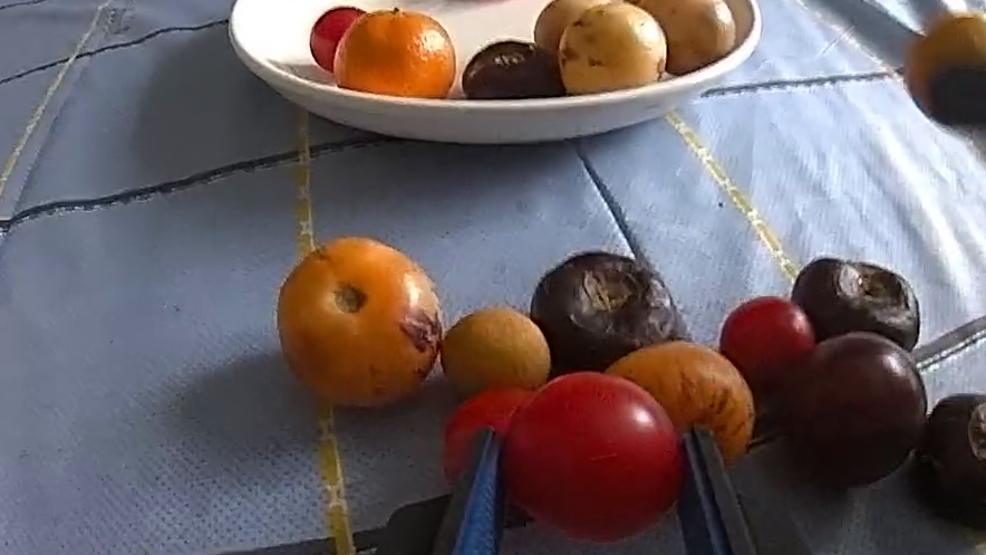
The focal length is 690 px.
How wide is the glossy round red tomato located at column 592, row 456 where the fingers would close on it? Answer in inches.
1.2 in
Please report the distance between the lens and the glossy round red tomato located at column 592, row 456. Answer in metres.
0.110 m
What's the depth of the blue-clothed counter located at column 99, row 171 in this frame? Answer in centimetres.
24.1 cm
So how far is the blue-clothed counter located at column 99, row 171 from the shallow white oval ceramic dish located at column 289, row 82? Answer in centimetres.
10.8 cm
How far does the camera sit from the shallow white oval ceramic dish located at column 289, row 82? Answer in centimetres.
22.7 cm
